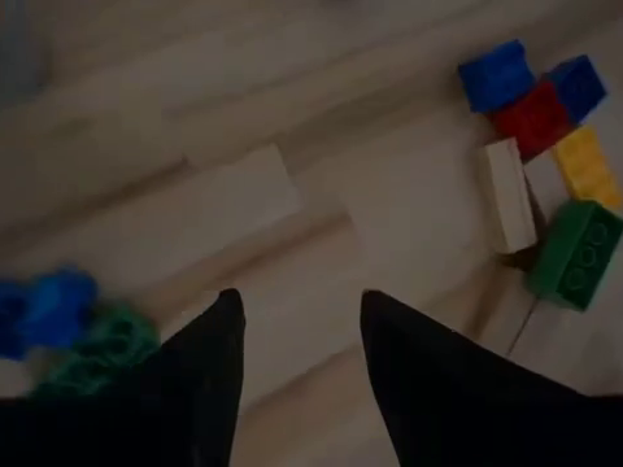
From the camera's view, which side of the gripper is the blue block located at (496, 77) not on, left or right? left
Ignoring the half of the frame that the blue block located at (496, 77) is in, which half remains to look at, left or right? left
